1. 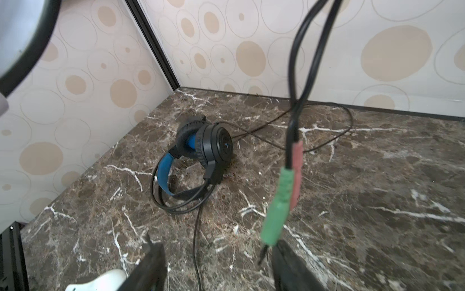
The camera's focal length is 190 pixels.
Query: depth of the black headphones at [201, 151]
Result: 39.7 cm.
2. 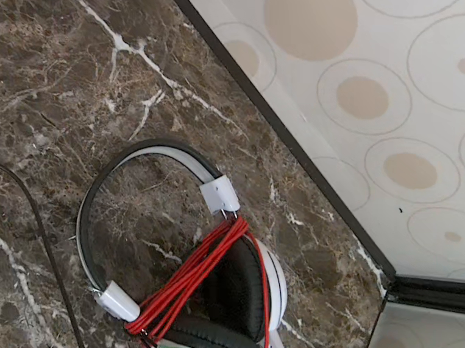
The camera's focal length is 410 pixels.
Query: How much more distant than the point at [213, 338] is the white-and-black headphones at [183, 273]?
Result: 5.7 cm.
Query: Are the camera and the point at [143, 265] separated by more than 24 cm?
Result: Yes.
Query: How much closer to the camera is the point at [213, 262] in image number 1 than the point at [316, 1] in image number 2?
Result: 12.1 cm.
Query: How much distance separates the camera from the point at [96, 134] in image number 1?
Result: 68.5 cm.
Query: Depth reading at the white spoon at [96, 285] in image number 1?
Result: 33.5 cm.
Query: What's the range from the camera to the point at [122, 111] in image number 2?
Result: 41.2 cm.
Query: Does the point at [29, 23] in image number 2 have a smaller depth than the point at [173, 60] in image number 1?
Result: Yes.
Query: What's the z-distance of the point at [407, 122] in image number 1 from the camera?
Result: 39.8 cm.
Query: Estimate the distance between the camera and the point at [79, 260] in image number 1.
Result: 40.2 cm.
